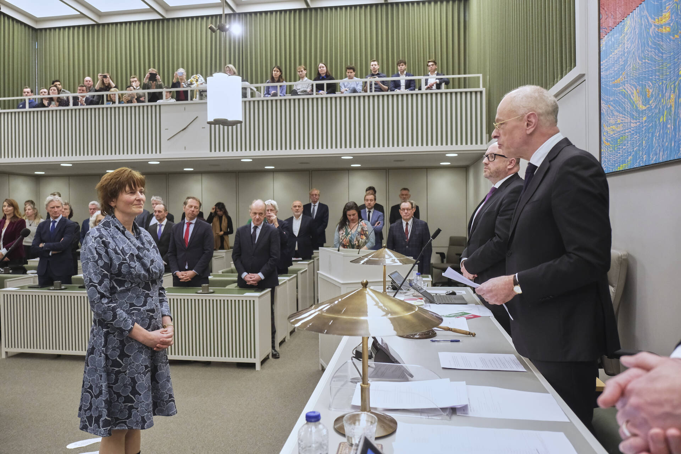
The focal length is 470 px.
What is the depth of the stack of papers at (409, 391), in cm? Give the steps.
Edge pixels: (352, 396), (466, 392)
Real size ≈ 33.6 cm
Apparent size = sqrt((466 - 352)^2 + (396 - 392)^2) = 114 px
Depth = focal length * real size / apparent size = 470 * 33.6 / 114 = 138.5 cm
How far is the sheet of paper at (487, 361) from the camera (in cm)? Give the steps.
Edge pixels: (440, 360), (520, 363)
Real size ≈ 29.7 cm
Apparent size = sqrt((520 - 440)^2 + (363 - 360)^2) = 80 px
Depth = focal length * real size / apparent size = 470 * 29.7 / 80 = 174.5 cm
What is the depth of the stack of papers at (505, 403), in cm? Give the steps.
Edge pixels: (456, 408), (567, 416)
Real size ≈ 31.8 cm
Apparent size = sqrt((567 - 456)^2 + (416 - 408)^2) = 111 px
Depth = focal length * real size / apparent size = 470 * 31.8 / 111 = 134.6 cm
